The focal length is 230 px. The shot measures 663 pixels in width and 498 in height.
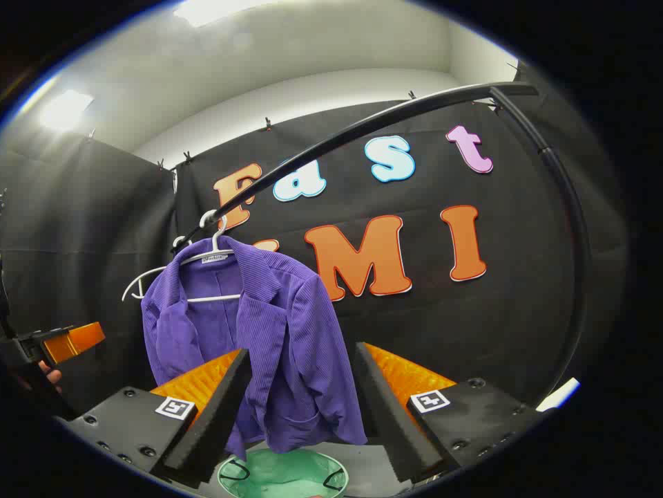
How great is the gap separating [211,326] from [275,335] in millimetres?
160

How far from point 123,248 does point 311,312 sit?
3.146 ft

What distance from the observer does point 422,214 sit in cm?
79.5

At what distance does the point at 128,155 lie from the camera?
29.38 inches

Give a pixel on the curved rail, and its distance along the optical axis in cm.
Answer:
[370, 124], 19.4 cm

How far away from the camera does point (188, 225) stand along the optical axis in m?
1.00

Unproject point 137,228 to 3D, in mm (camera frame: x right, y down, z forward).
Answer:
(-934, -125, 771)

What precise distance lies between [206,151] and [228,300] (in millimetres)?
1177

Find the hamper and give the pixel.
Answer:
(284, 473)

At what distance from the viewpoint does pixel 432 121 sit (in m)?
0.83

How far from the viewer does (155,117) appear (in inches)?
56.70

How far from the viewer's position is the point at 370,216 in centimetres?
83.2

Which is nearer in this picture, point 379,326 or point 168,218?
point 379,326

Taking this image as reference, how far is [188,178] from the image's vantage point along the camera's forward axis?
3.496 ft

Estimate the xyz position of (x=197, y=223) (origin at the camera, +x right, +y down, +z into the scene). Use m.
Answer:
(-0.686, -0.160, 0.991)

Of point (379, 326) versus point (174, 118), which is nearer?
point (379, 326)

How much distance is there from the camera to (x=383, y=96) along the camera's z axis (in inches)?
51.72

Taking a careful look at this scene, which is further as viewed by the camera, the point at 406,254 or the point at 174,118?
the point at 174,118

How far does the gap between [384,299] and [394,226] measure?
0.31 meters
